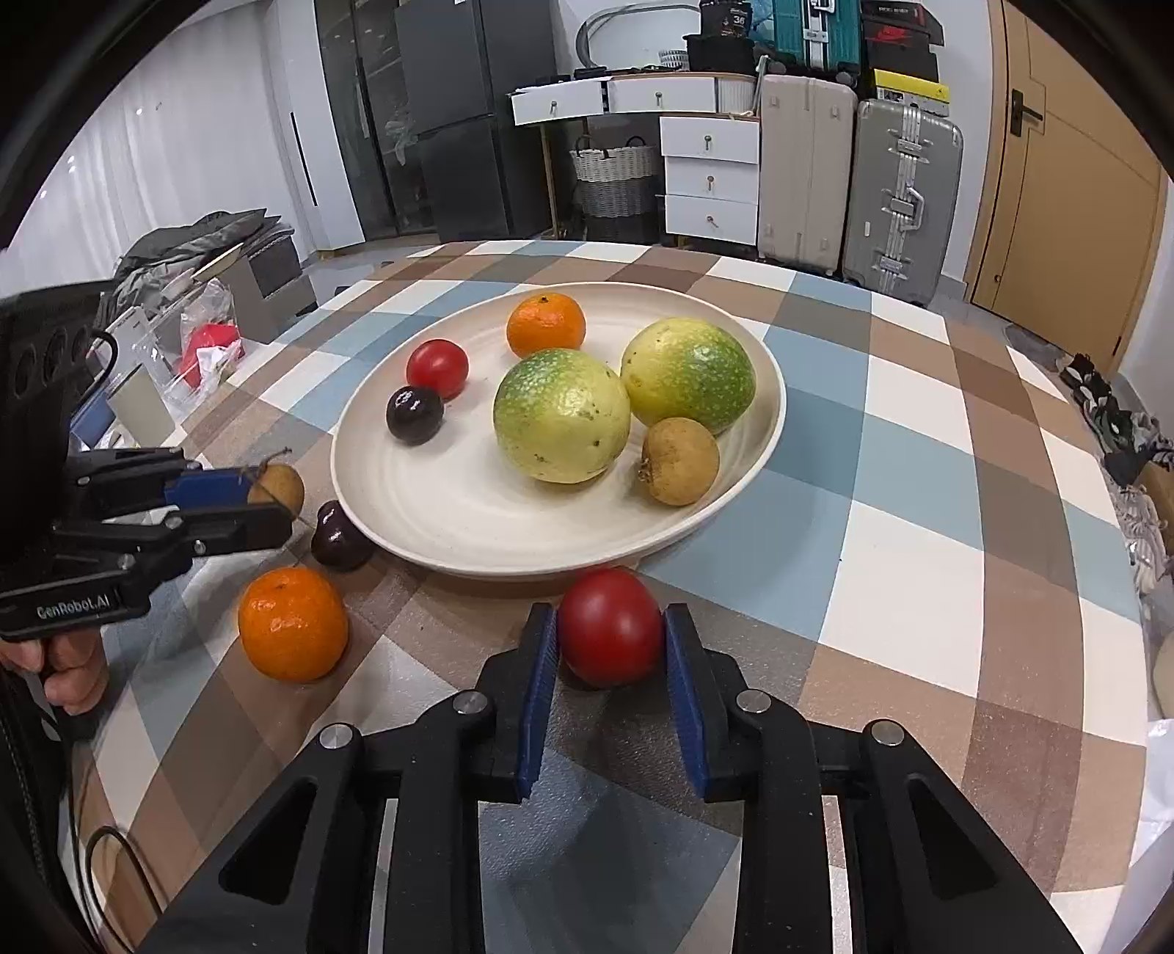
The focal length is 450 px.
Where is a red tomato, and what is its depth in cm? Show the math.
Location: (611, 624)
Opposite edges: (599, 569), (621, 685)
Apparent span = sqrt((621 - 599)**2 + (685 - 569)**2) = 118 px
Actual span ~ 3.3 cm
Depth = focal length * actual span / apparent span = 450 * 3.3 / 118 = 12.6 cm
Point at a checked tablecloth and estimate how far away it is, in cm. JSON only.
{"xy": [918, 514], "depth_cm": 16.6}
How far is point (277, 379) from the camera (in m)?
0.302
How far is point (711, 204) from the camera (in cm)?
139.8
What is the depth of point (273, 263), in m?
1.219
